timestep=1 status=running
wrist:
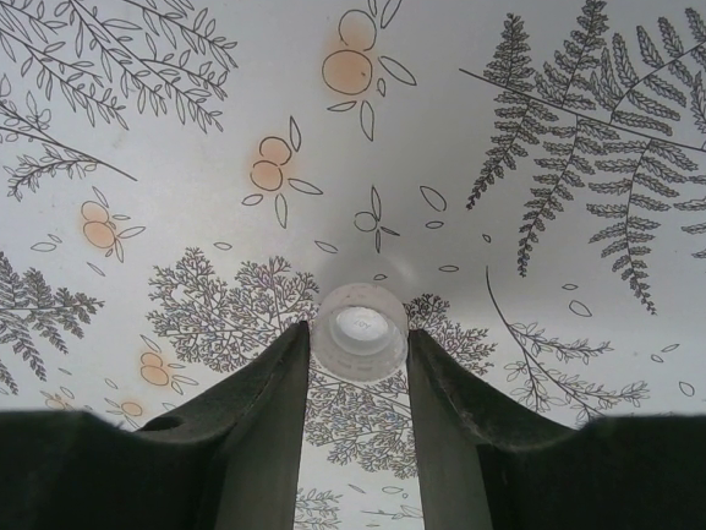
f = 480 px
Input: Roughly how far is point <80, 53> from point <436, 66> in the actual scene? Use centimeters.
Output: The 3D distance between point <80, 53> and point <436, 66> comes to 9.4 centimeters.
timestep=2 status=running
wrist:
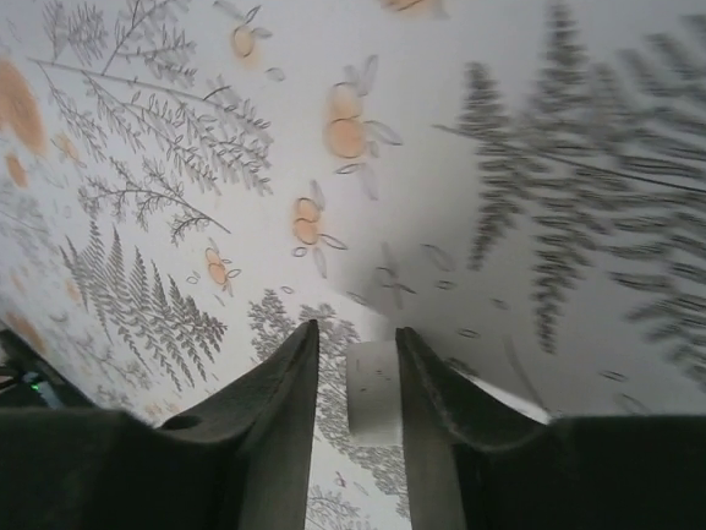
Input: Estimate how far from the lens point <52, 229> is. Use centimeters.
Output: Point <52, 229> lies at roughly 29.7 centimeters from the camera.
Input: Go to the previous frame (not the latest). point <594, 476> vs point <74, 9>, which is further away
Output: Comparing point <74, 9> and point <594, 476>, the more distant object is point <74, 9>.
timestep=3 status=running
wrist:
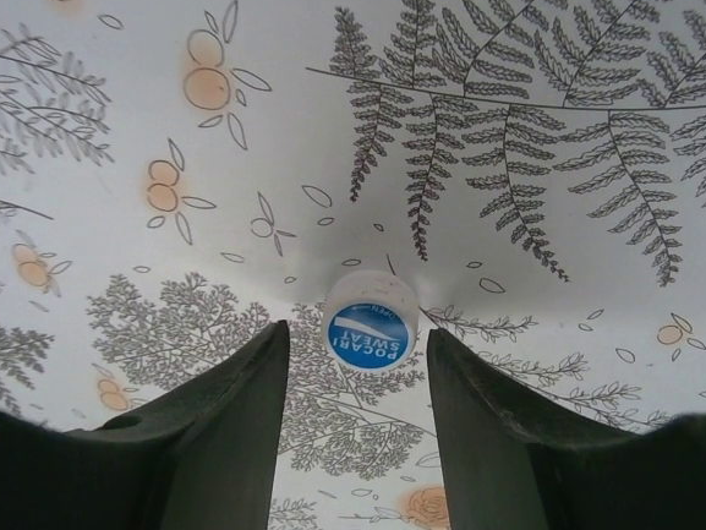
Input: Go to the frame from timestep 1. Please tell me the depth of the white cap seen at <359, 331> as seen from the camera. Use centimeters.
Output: The photo places the white cap seen at <359, 331> at a depth of 14.6 centimeters.
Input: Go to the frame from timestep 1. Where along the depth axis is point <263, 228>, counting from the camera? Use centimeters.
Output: The camera sees point <263, 228> at a depth of 14.8 centimeters.
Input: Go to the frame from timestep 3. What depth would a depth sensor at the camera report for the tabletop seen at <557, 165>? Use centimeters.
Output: From the lens, the tabletop seen at <557, 165> is about 12.8 centimeters away.
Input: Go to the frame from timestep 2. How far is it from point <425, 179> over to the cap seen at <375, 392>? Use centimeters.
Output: The estimated distance from the cap seen at <375, 392> to point <425, 179> is 6.2 centimeters.
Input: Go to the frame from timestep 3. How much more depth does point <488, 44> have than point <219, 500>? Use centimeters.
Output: Relative to the camera, point <488, 44> is deeper than point <219, 500> by 3.9 centimeters.
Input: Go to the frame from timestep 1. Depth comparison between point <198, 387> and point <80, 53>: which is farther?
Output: As for point <198, 387> and point <80, 53>, the farther away is point <198, 387>.
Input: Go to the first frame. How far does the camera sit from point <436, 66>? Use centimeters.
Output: Along the camera's viewing axis, point <436, 66> is 12.0 centimeters out.
